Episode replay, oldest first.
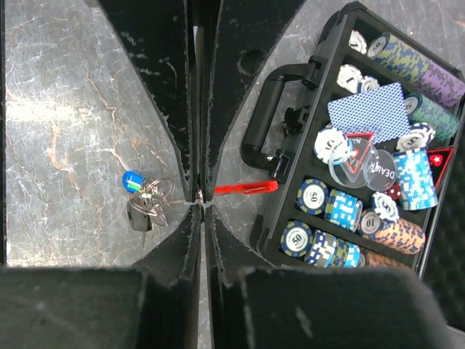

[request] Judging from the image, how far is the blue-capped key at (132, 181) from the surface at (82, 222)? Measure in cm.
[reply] 7.0 cm
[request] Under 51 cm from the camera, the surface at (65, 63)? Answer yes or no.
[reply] Yes
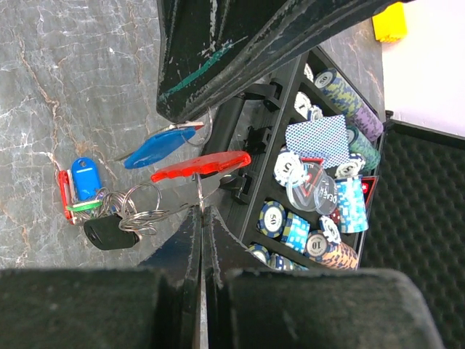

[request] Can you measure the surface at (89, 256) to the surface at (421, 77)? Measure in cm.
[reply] 65.1 cm
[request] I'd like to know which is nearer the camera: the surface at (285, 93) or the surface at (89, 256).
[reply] The surface at (89, 256)
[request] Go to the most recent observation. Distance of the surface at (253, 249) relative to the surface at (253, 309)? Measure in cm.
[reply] 31.1 cm
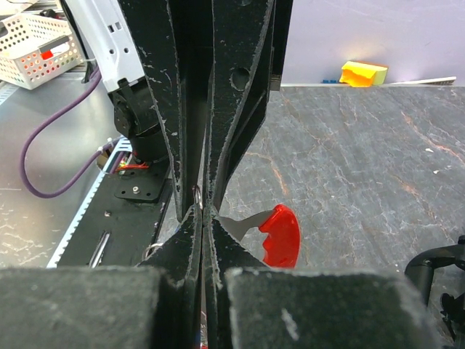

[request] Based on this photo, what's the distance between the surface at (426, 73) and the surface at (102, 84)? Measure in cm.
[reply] 70.7 cm
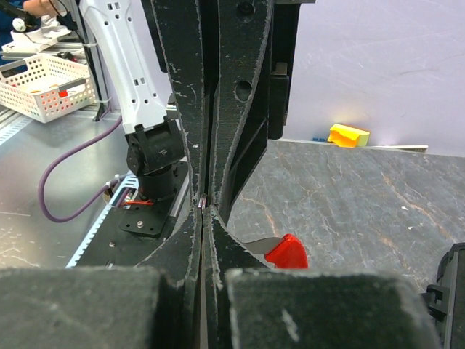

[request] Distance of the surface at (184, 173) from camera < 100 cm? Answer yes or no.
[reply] Yes
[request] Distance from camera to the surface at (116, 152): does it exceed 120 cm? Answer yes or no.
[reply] No
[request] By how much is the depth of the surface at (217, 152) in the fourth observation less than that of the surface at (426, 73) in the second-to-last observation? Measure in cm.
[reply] 54.2 cm
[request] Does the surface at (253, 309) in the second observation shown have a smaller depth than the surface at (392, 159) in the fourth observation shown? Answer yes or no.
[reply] Yes
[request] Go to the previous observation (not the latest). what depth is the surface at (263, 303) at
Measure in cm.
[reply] 3.2 cm
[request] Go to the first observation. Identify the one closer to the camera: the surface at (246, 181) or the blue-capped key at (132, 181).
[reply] The blue-capped key at (132, 181)
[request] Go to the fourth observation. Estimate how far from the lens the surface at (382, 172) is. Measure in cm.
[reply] 64.6 cm
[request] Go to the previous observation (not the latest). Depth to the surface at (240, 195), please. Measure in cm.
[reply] 45.8 cm
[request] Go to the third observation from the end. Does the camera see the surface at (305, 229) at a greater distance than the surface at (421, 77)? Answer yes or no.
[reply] No
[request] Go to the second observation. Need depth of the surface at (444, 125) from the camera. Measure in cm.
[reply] 58.8 cm
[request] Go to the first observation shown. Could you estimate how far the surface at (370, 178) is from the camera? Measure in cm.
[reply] 37.8 cm
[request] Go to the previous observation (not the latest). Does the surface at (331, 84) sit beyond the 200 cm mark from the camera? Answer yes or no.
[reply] No
